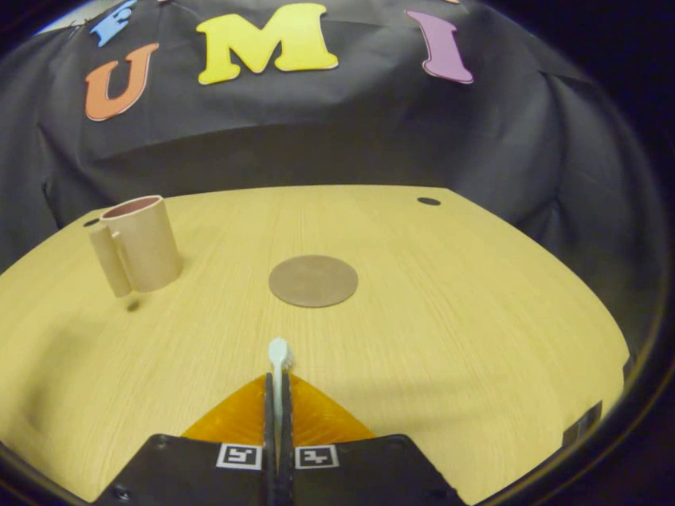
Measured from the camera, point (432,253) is 33.7 cm away.
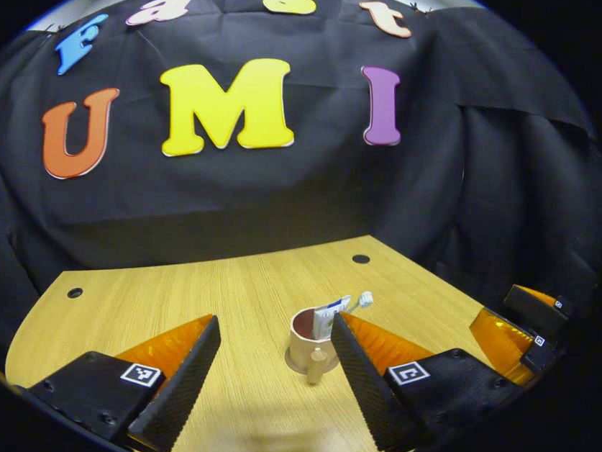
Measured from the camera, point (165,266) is 45.9 cm away.
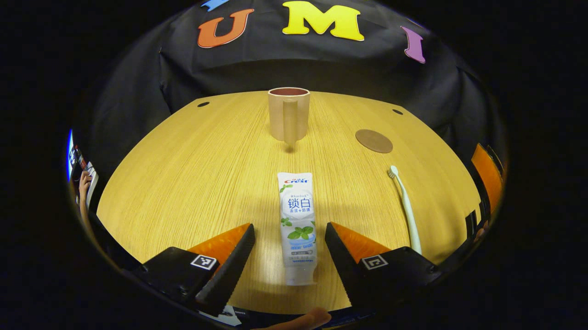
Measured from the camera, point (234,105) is 44.7 cm away.
